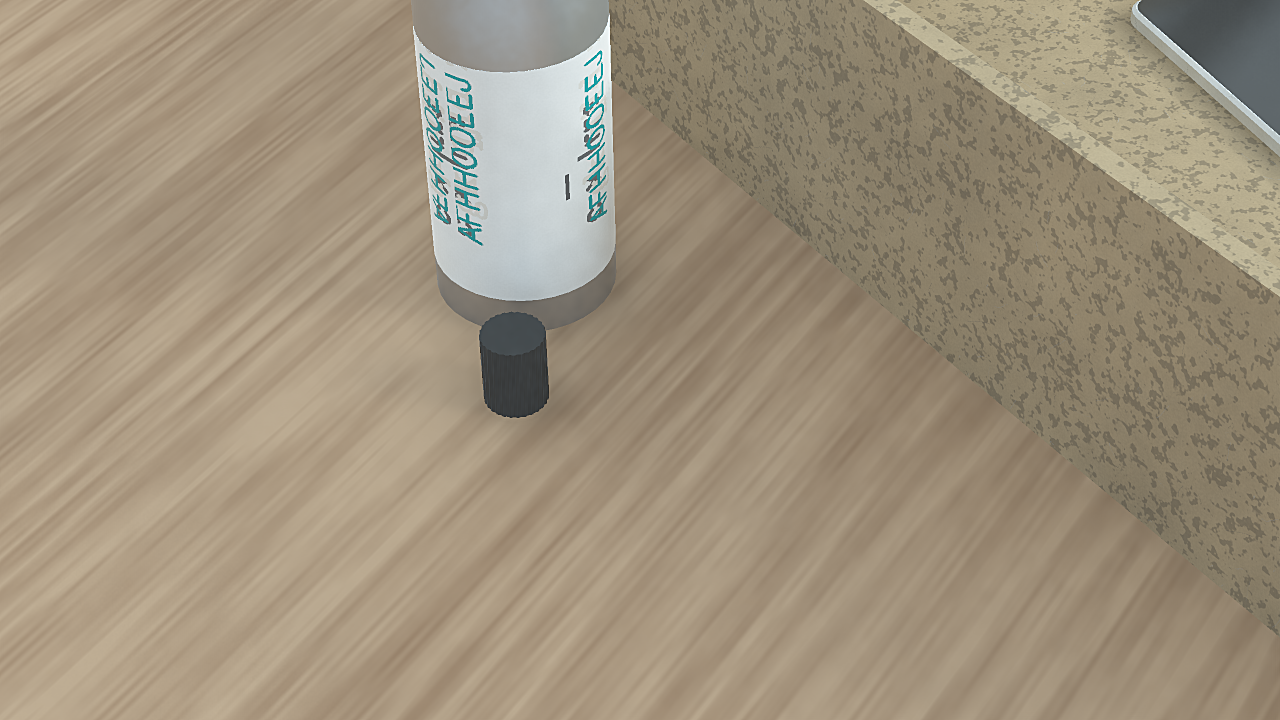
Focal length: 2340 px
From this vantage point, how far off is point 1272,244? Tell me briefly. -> The camera is 86.6cm from point 1272,244.
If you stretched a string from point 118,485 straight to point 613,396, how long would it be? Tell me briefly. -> Roughly 17.1cm.
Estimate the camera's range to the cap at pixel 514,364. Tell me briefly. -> About 79.1cm from the camera.
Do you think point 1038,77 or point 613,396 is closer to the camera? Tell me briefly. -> It looks like point 613,396 is nearer.
